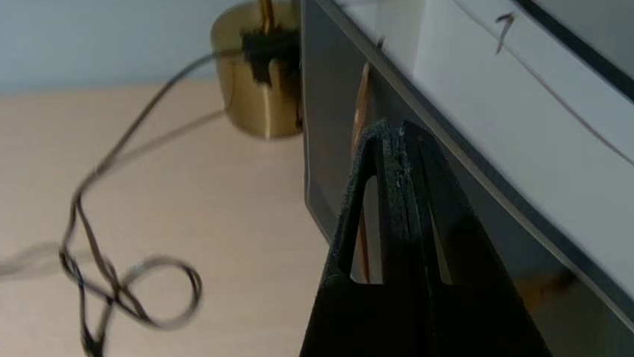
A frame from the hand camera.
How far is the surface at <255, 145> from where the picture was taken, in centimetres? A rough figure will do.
About 53 centimetres.
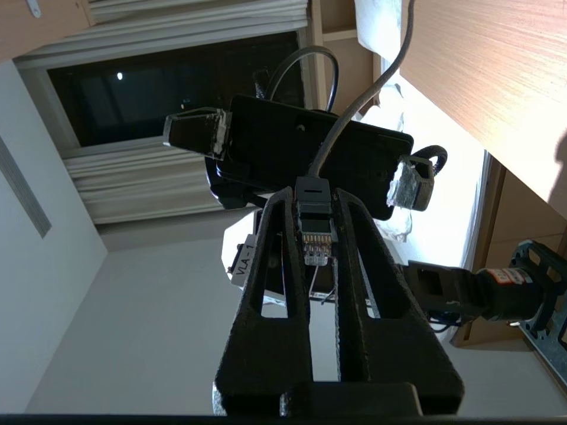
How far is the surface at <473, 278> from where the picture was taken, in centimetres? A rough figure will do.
About 63 centimetres.
